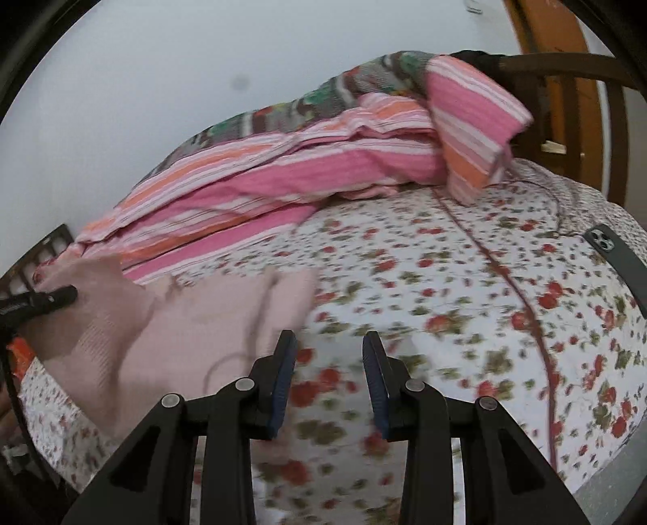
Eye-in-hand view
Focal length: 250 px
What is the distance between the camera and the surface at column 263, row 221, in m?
0.500

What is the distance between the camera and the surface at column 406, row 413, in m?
0.070

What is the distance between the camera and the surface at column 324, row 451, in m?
0.134

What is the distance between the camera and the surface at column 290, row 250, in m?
0.398

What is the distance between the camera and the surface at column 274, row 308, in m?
0.247

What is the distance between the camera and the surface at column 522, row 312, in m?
0.157

